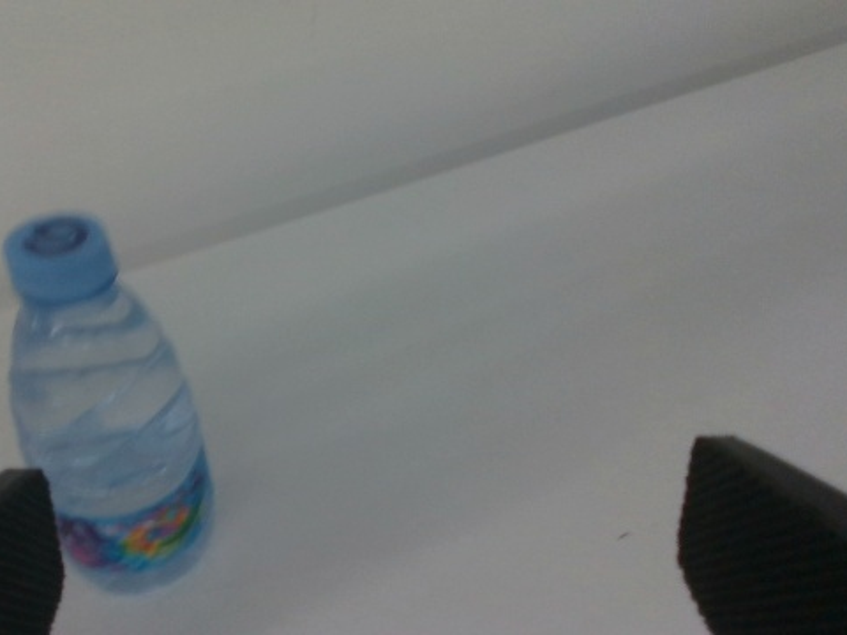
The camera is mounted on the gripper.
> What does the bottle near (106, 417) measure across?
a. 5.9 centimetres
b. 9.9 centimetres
a. 5.9 centimetres
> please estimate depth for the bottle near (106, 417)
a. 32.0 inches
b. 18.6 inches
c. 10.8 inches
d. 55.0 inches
c. 10.8 inches
